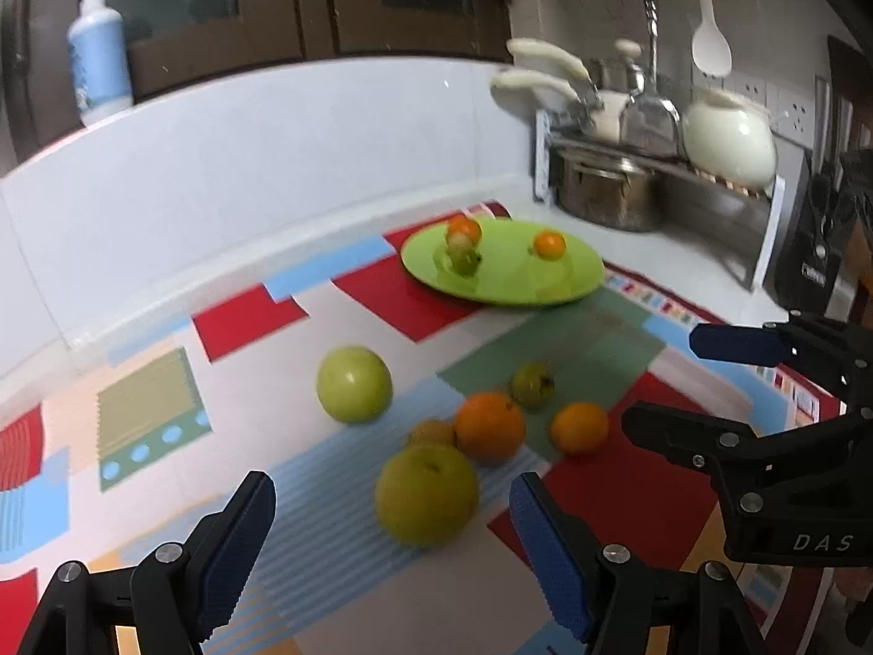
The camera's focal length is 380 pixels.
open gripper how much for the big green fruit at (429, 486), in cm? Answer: 5cm
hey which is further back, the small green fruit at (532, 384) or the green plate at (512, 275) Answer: the green plate
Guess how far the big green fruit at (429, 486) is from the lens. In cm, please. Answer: 16cm
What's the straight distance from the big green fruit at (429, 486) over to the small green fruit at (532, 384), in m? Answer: 0.11m
